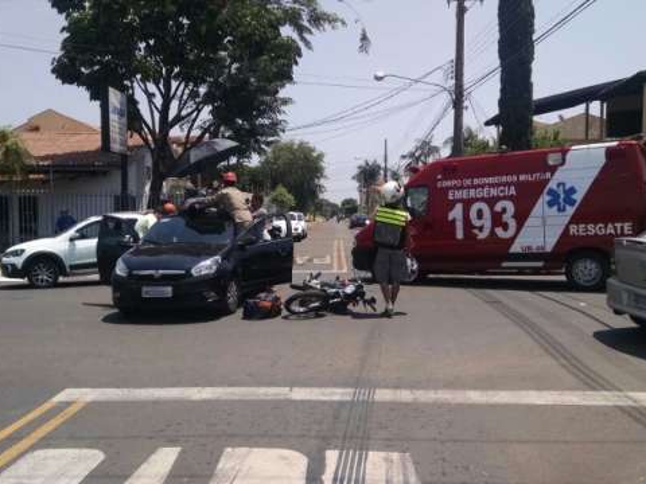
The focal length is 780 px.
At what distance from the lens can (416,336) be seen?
936 cm

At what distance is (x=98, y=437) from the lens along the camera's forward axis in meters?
5.41

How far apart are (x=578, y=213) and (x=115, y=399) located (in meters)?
9.89

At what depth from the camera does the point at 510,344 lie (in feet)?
29.0

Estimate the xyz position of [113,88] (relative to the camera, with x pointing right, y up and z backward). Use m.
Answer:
(-6.80, 5.01, -25.03)

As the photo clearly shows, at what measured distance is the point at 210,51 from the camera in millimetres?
25653

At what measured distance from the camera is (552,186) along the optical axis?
1416 centimetres

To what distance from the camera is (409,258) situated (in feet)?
49.7

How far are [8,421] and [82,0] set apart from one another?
2280cm

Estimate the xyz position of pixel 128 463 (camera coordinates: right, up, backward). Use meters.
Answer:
(-1.23, -1.40, -4.88)

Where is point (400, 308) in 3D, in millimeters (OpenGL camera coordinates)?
(1160, -1001, -11735)

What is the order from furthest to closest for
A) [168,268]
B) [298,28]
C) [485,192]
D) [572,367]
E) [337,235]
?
[337,235], [298,28], [485,192], [168,268], [572,367]

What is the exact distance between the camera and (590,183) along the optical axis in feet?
45.3

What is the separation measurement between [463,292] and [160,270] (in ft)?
19.2

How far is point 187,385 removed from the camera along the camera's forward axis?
6.95m

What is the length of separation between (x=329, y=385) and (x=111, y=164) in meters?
21.3

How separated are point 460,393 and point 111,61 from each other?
69.5 ft

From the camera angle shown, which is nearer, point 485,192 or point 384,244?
point 384,244

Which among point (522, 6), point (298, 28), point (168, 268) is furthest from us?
point (298, 28)

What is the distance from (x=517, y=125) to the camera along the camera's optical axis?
23.5 m

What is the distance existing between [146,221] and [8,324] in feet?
14.0

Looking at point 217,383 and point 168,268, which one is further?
point 168,268

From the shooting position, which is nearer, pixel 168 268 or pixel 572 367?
pixel 572 367
